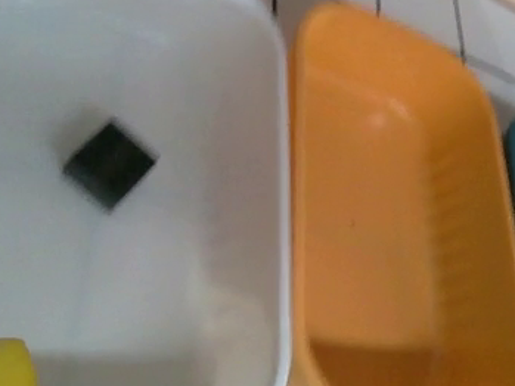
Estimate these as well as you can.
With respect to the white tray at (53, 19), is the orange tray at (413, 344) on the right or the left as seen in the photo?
right

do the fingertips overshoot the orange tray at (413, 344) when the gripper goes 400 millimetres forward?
yep

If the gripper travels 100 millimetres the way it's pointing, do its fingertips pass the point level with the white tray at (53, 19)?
nope

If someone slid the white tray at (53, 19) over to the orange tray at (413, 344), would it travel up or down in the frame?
down

